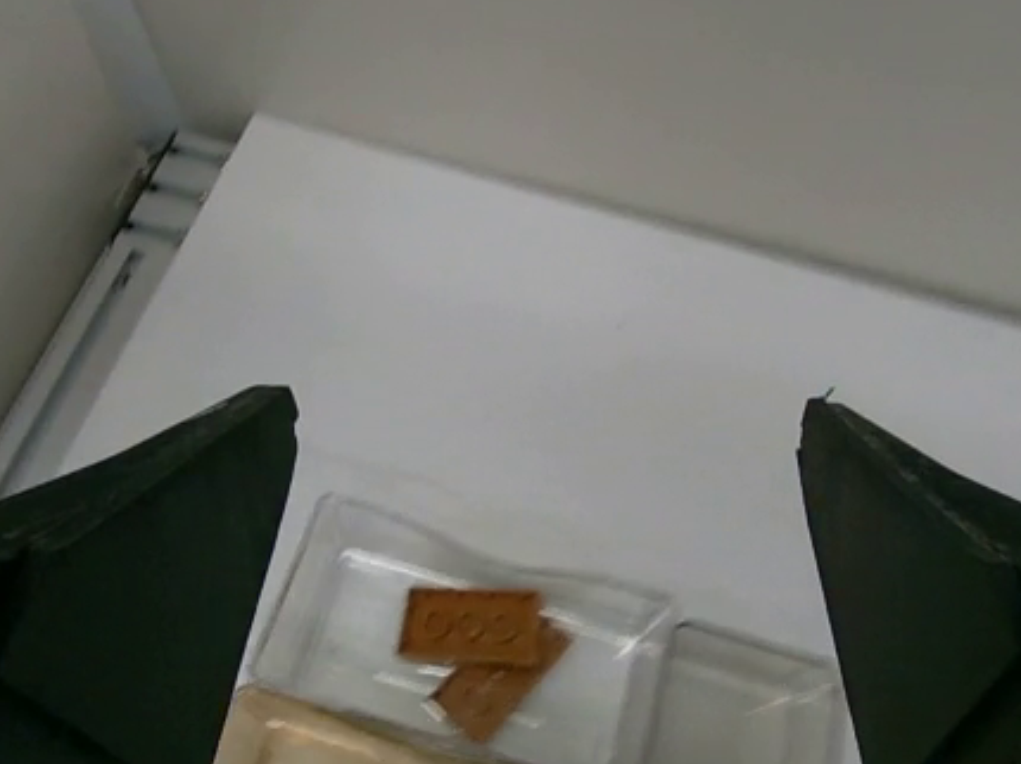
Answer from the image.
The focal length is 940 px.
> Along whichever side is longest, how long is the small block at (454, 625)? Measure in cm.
6.3 centimeters
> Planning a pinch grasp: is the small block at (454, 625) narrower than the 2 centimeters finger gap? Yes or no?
No
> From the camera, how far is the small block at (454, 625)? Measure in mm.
423 millimeters
